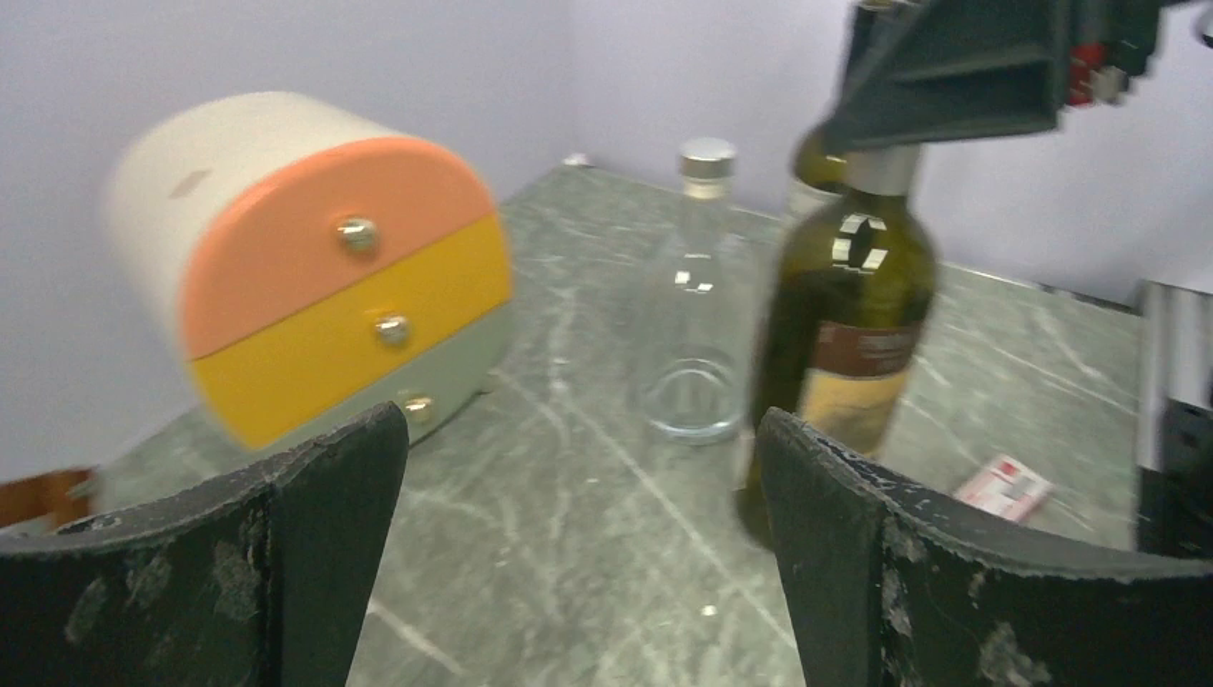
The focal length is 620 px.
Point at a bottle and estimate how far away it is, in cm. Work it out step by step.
Position in the image: (857, 261)
Edge pixels: (778, 271), (925, 312)
Apparent size = sqrt((925 - 778)^2 + (312 - 271)^2) = 153 px
Actual size: about 6.6 cm
Depth = focal length * actual size / apparent size = 620 * 6.6 / 153 = 26.7 cm
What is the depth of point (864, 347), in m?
0.276
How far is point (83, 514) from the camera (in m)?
0.304
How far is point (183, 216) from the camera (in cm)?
34.6
